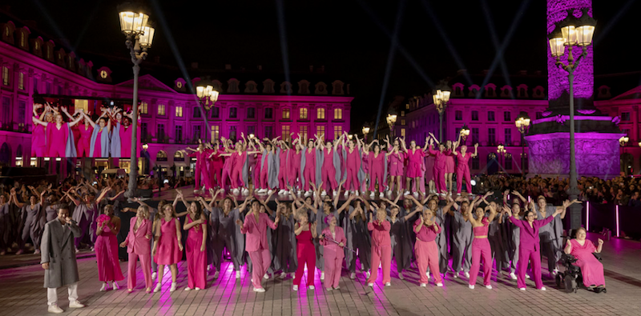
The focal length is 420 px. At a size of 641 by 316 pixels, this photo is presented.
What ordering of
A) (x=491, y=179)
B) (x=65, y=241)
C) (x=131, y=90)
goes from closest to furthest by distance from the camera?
1. (x=65, y=241)
2. (x=491, y=179)
3. (x=131, y=90)

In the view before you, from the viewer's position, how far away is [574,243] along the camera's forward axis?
8.21 meters

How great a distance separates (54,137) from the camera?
80.6 feet

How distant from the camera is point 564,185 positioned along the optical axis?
1744cm

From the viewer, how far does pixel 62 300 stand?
294 inches

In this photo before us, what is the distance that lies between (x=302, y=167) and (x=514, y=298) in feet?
27.0

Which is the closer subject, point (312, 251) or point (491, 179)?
point (312, 251)

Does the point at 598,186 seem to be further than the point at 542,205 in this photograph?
Yes

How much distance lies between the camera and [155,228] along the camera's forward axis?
26.3 ft

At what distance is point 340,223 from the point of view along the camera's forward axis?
32.5 feet

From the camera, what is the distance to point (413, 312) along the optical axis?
6770mm

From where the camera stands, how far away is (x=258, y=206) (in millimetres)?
8250

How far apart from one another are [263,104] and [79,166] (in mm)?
24737

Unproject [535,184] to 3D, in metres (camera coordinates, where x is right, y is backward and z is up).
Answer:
(9.74, -19.17, -1.20)

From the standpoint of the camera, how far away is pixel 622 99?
57.6 m

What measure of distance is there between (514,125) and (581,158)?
40.8m

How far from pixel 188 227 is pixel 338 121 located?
176 feet

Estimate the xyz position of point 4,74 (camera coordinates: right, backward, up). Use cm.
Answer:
(-2698, -3616, 718)

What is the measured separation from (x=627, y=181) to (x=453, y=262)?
13.3 meters

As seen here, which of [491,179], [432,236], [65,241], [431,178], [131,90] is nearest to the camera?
[65,241]

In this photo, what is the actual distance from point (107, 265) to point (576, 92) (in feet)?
78.2

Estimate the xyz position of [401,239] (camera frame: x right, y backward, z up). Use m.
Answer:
(1.80, -9.49, -1.83)

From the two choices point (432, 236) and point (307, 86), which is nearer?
point (432, 236)
